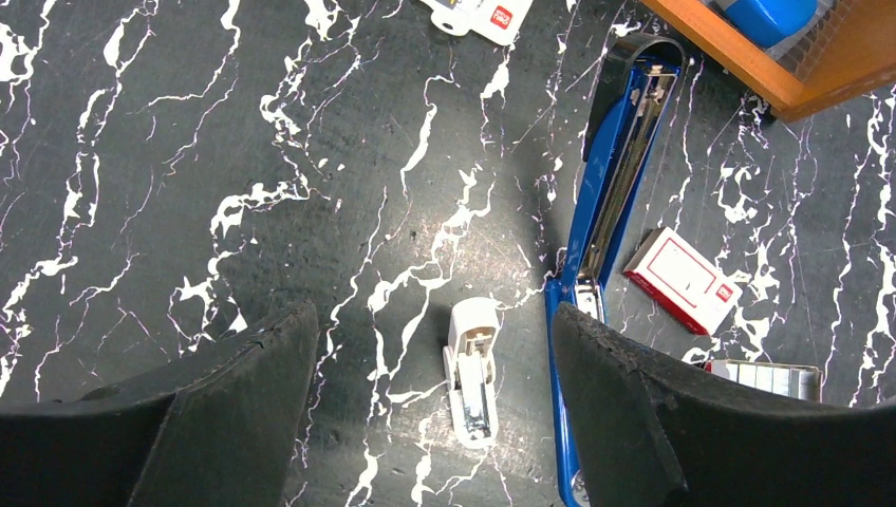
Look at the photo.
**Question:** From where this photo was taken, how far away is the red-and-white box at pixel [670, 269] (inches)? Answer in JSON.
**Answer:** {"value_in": 11.6}

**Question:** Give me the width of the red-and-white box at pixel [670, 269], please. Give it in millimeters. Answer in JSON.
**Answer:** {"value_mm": 41}

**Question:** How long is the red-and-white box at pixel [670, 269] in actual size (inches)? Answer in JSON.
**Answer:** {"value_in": 2.8}

